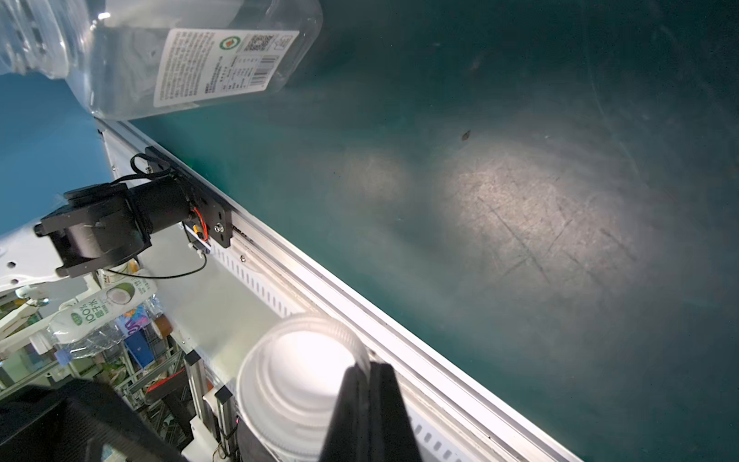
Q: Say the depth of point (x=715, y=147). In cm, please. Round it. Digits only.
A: 14
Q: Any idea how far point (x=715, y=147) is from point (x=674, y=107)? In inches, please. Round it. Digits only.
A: 1
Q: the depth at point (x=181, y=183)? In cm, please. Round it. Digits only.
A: 41
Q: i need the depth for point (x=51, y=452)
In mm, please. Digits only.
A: 137
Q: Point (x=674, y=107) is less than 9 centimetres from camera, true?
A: Nope.
